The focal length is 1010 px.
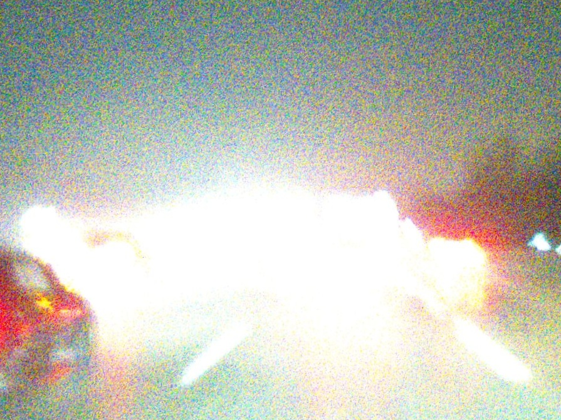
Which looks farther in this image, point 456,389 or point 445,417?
point 456,389

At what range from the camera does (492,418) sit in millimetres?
8592

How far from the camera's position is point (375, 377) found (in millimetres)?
11003

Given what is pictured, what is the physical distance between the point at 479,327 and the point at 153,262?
13597 mm

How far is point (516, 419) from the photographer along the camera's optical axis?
8.38 meters

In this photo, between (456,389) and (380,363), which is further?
(380,363)

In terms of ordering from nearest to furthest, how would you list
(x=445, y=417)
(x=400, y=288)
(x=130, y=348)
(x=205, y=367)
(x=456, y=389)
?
(x=445, y=417)
(x=456, y=389)
(x=205, y=367)
(x=130, y=348)
(x=400, y=288)

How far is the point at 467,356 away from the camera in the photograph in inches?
521

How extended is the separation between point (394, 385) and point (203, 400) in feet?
6.67

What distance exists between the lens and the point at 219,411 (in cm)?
894

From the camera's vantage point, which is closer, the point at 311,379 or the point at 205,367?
the point at 311,379

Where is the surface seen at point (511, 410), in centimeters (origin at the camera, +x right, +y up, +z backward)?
(205, -170, -879)

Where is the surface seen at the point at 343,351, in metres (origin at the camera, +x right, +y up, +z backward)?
(0.82, -1.77, -13.22)

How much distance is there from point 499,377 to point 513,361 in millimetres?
996

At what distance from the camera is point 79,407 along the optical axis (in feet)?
30.8

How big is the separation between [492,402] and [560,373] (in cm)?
232

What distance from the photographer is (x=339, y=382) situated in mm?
10660

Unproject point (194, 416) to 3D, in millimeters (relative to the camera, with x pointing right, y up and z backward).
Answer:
(-723, -1677, -8675)

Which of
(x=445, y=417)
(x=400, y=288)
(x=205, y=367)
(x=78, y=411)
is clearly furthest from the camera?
(x=400, y=288)

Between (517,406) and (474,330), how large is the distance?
764 cm

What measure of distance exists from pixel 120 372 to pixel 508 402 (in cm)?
480

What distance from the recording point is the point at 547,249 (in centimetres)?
7154

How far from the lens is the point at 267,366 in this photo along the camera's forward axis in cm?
1229
